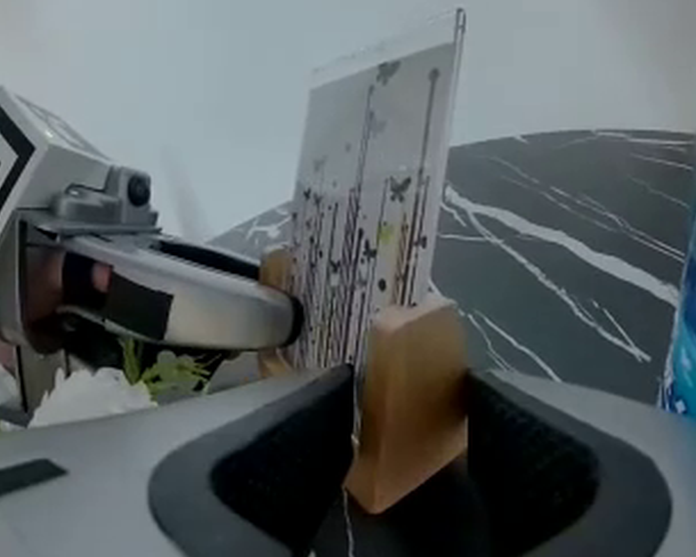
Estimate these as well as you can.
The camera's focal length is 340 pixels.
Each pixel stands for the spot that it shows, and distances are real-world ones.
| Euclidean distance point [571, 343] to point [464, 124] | 41.5 cm |
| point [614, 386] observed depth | 12.0 cm |
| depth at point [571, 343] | 14.6 cm |
